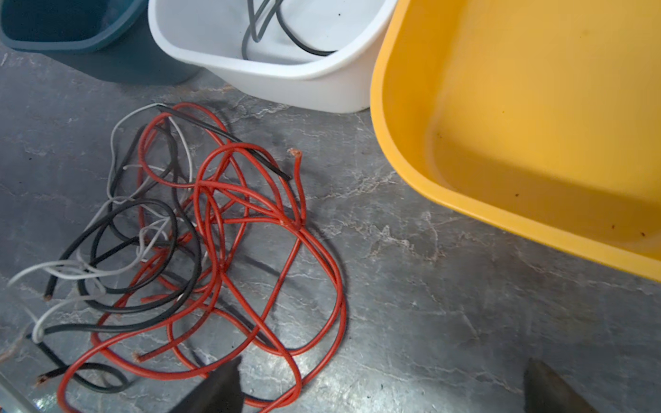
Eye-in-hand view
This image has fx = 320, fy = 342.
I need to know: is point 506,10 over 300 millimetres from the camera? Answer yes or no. no
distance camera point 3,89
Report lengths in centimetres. 40 centimetres
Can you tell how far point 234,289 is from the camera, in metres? 0.19 metres
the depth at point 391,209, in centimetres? 19 centimetres
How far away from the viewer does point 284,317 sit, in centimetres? 20 centimetres
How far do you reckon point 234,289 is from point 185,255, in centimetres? 7 centimetres
